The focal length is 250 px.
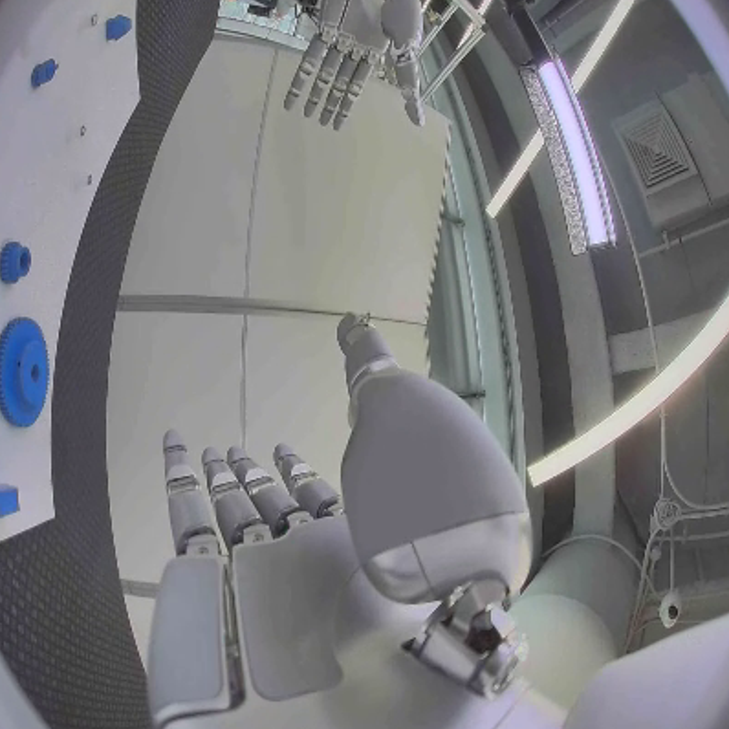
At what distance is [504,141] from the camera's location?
1.80 m

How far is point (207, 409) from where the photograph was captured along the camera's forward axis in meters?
0.65

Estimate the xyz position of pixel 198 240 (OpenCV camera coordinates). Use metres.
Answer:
(-0.538, -0.325, 0.662)

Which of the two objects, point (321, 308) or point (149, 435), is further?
point (321, 308)

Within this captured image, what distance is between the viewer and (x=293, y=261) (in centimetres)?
79.4

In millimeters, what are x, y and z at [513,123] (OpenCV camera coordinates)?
(1419, -1827, 1673)

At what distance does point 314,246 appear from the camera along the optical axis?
828 mm

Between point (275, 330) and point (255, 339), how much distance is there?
0.226 feet

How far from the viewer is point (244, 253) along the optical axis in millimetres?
735

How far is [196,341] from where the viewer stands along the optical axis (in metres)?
0.65

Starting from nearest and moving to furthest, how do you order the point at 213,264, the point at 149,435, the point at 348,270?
the point at 149,435
the point at 213,264
the point at 348,270

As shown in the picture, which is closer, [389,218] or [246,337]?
[246,337]

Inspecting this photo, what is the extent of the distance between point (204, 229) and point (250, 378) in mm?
431

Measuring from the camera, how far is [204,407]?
0.64m

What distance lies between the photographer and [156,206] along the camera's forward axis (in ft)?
1.90

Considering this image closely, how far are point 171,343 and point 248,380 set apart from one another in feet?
0.86

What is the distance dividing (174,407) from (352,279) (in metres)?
0.69

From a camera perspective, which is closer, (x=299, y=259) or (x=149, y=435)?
(x=149, y=435)

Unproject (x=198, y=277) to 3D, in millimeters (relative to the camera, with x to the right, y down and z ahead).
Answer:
(-524, -223, 664)

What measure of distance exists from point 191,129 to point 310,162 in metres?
0.47

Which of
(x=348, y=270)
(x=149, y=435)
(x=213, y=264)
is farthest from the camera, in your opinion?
(x=348, y=270)

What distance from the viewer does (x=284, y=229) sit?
0.78m

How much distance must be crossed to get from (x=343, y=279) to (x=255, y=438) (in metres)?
0.53
